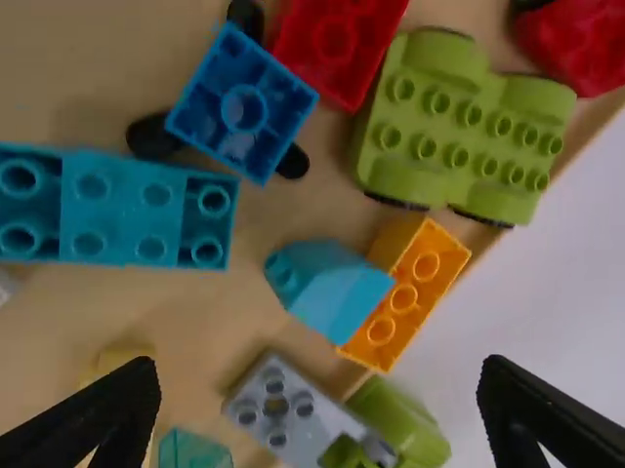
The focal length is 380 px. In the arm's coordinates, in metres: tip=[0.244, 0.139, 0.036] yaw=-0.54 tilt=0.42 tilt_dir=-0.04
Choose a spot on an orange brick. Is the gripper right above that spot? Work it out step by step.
Orange brick: pixel (420, 283)
Spot straight below the gripper: (274, 301)
Offset right in the image ≈ 0.065 m
Offset up in the image ≈ -0.004 m
Image right, in the arm's axes = (cos(yaw), sin(yaw)) = (cos(-0.54), sin(-0.54)) = (0.858, -0.514)
Image up, in the arm's axes = (-sin(yaw), cos(yaw)) = (0.514, 0.858)
Move = offset right × image right + offset up × image up = 0.065 × (0.858, -0.514) + (-0.004) × (0.514, 0.858) = (0.054, -0.037) m
New position = tip + move = (0.244, 0.139) + (0.054, -0.037) = (0.298, 0.102) m
Length of the move = √(0.054² + (-0.037)²) = 0.065 m
Lined up (within 0.02 m)? 0.065 ≥ 0.02, so no
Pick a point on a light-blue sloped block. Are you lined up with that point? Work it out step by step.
Light-blue sloped block: pixel (332, 287)
Spot straight below the gripper: (274, 301)
Offset right in the image ≈ 0.020 m
Offset up in the image ≈ 0.006 m
Image right, in the arm's axes = (cos(yaw), sin(yaw)) = (cos(-0.54), sin(-0.54)) = (0.858, -0.514)
Image up, in the arm's axes = (-sin(yaw), cos(yaw)) = (0.514, 0.858)
Move = offset right × image right + offset up × image up = 0.020 × (0.858, -0.514) + 0.006 × (0.514, 0.858) = (0.020, -0.005) m
New position = tip + move = (0.244, 0.139) + (0.020, -0.005) = (0.264, 0.134) m
Length of the move = √(0.020² + (-0.005)²) = 0.021 m
Lined up (within 0.02 m)? 0.021 ≥ 0.02, so no
